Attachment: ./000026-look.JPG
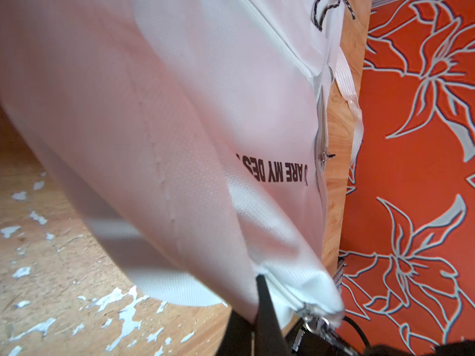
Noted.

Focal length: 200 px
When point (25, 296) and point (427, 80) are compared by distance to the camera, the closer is point (25, 296).
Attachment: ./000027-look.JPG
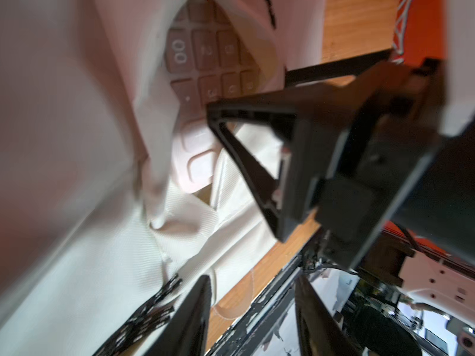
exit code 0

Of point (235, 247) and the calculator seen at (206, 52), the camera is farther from point (235, 247).
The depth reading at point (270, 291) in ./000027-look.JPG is 343 mm.
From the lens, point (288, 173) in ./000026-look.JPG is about 216 mm away.
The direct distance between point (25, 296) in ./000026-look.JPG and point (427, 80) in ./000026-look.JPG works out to 743 mm.
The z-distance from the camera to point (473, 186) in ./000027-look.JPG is 60 mm.
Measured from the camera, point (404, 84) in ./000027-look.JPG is 63 mm away.
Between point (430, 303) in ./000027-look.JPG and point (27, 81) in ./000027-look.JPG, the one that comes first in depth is point (27, 81) in ./000027-look.JPG.
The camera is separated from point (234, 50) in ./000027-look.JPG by 132 mm.
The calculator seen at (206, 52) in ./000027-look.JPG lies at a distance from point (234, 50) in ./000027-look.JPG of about 22 mm.
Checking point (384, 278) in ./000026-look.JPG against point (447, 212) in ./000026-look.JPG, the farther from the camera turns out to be point (384, 278) in ./000026-look.JPG.
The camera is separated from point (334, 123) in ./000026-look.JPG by 402 mm.
